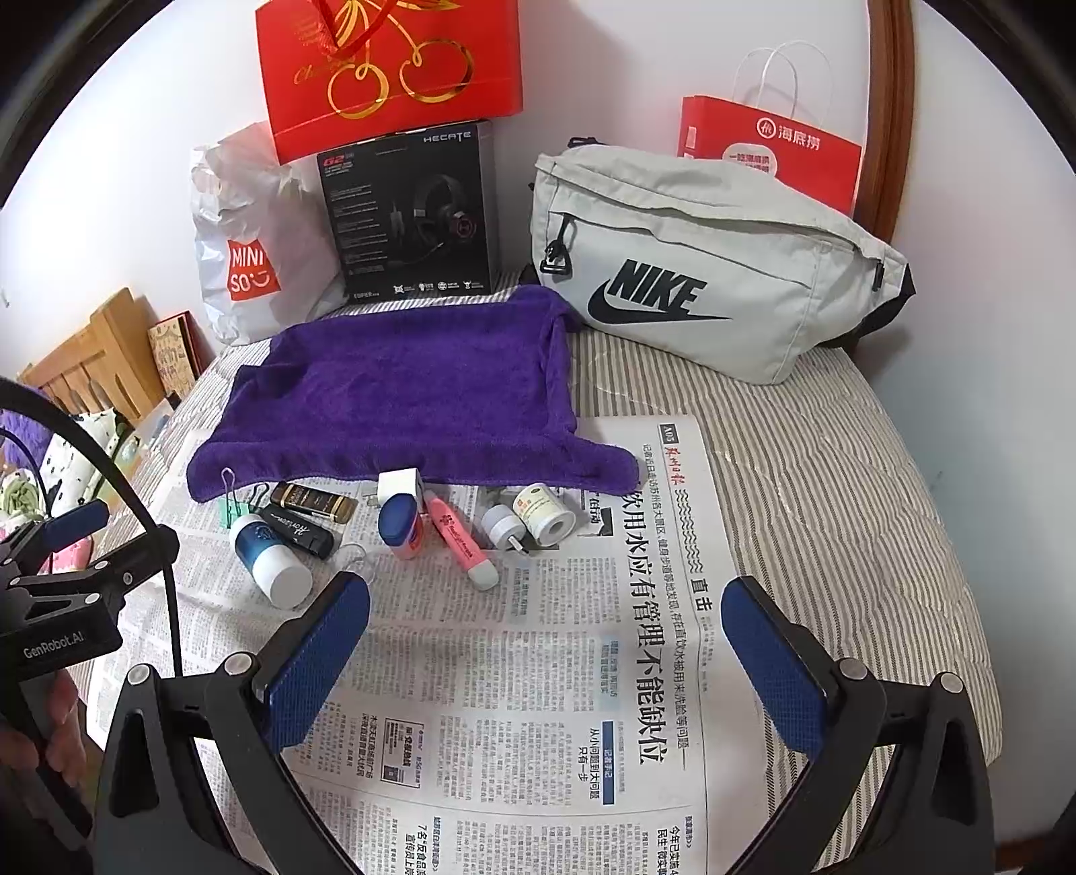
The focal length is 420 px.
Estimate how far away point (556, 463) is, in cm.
28.7
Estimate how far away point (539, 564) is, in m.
0.259
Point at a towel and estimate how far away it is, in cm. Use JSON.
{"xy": [454, 393], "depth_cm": 36.8}
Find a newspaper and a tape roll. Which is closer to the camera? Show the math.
Newspaper: at (565, 718), depth ≈ 19.1 cm
Tape roll: at (536, 505), depth ≈ 25.8 cm
Compare the depths: 19.1 < 25.8
Answer: newspaper
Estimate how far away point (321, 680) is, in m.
0.073
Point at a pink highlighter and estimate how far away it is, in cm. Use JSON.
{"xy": [469, 554], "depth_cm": 25.3}
